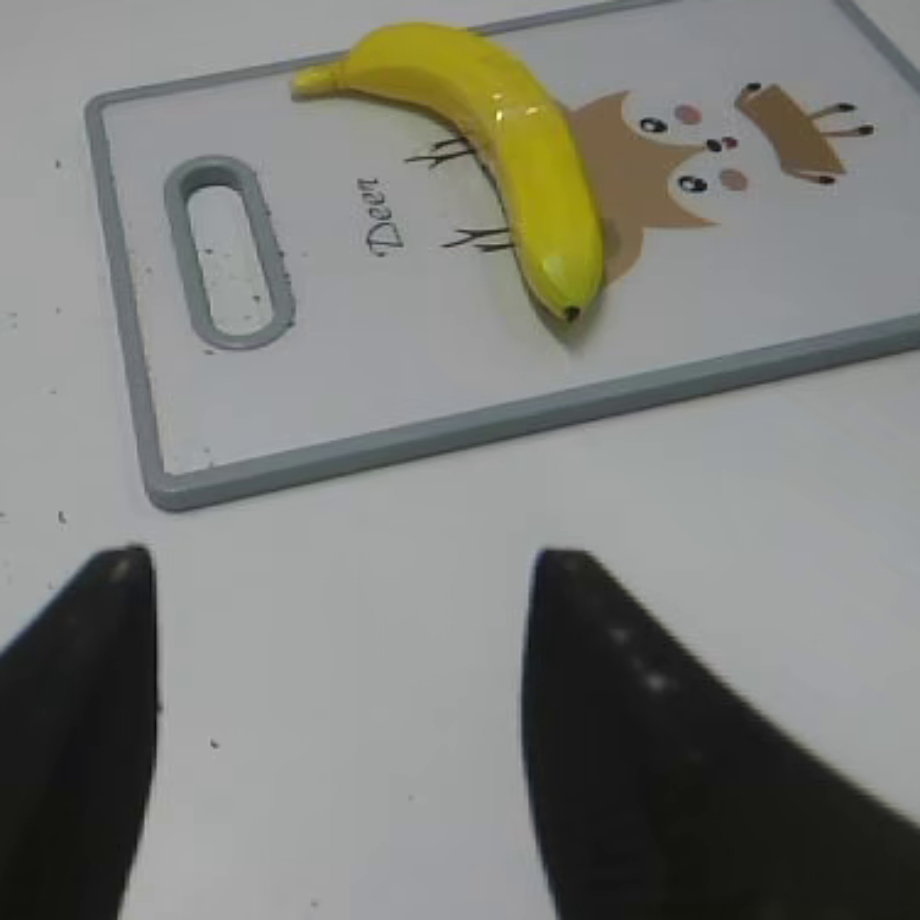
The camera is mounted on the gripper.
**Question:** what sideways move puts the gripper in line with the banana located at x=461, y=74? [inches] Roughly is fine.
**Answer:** 2 in to the right

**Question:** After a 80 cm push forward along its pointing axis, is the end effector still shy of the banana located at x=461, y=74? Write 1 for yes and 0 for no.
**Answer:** 0

